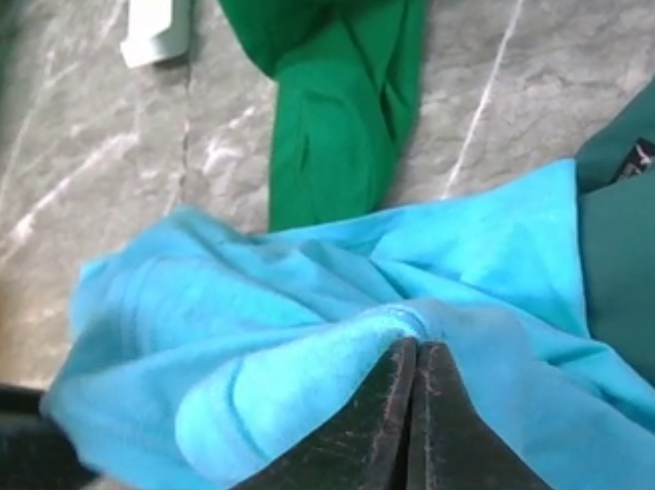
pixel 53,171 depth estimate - 51.2cm.
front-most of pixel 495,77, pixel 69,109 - Pixel 495,77.
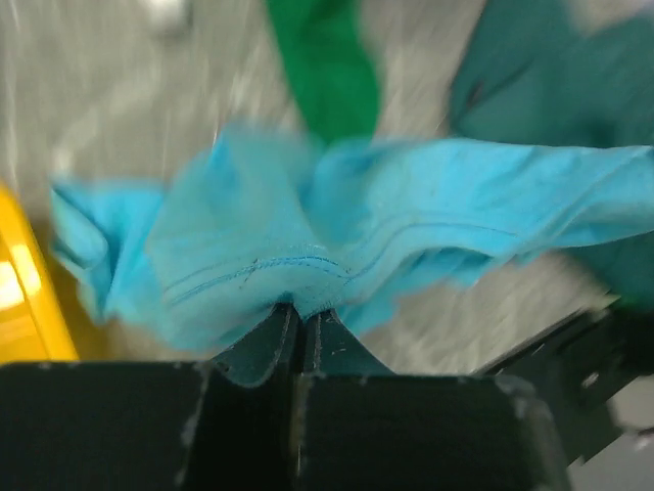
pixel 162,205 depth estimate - 25.6cm.
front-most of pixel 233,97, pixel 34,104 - Pixel 34,104.
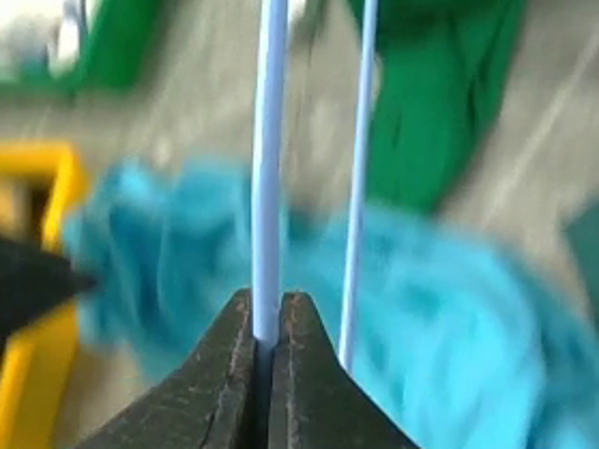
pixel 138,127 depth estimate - 65.3cm.
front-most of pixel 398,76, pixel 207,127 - Pixel 398,76.
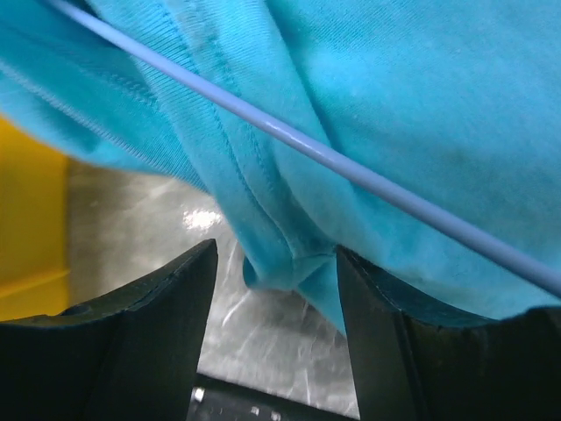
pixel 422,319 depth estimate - 6.9cm.
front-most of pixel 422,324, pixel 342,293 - Pixel 422,324.
